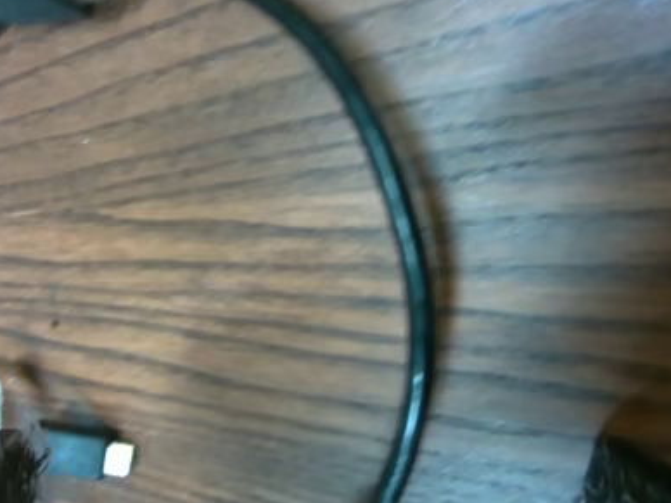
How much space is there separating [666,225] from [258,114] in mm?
74

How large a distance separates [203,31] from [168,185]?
1.32 inches

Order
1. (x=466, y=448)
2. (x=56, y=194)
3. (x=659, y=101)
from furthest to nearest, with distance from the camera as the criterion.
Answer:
1. (x=56, y=194)
2. (x=466, y=448)
3. (x=659, y=101)

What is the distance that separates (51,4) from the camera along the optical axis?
117 millimetres

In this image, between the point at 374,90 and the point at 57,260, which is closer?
the point at 374,90

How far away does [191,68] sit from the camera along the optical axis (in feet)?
0.38

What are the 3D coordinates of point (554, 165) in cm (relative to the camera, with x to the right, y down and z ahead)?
(3.6, -1.4, 9.2)

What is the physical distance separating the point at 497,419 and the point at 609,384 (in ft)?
0.07

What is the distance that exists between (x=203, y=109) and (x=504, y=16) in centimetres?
6.1

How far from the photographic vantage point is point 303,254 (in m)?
0.11

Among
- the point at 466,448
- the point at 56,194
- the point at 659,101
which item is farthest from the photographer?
the point at 56,194

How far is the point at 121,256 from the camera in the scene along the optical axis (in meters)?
0.13

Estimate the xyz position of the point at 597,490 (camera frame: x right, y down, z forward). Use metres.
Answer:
(0.044, 0.040, 0.094)

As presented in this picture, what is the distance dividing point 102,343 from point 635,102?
128 mm

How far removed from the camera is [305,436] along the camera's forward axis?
0.12 metres

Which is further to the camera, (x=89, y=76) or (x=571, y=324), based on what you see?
(x=89, y=76)

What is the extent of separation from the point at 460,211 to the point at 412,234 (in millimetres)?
10

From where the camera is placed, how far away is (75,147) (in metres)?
0.13

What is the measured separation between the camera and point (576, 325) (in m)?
0.10

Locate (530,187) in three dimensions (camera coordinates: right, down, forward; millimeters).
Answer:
(32, -11, 94)

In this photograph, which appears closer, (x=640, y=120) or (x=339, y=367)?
(x=640, y=120)

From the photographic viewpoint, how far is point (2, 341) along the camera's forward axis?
0.523 ft

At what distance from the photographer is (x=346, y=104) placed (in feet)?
0.32
